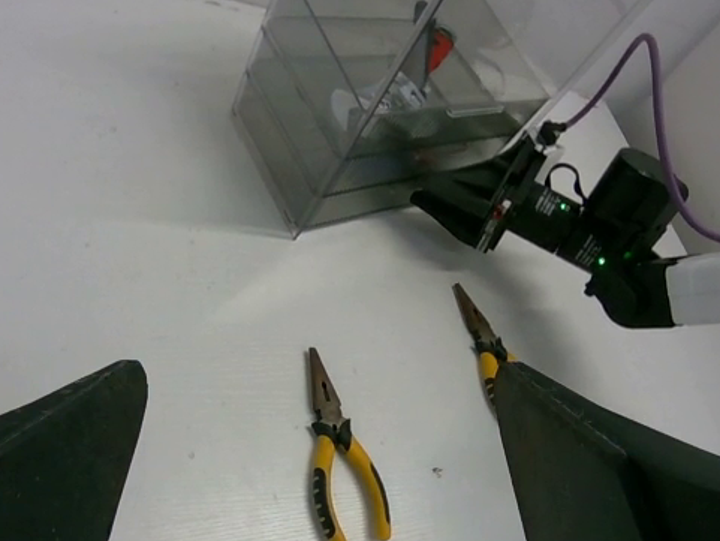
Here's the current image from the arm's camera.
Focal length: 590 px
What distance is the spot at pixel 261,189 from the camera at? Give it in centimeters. Around 56.5 centimetres.
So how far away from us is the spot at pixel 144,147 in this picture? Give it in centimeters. Around 53.3 centimetres.
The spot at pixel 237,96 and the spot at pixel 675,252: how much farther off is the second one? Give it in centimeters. Around 25.4 centimetres.
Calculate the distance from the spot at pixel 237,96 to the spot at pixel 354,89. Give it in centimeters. Around 18.5 centimetres.
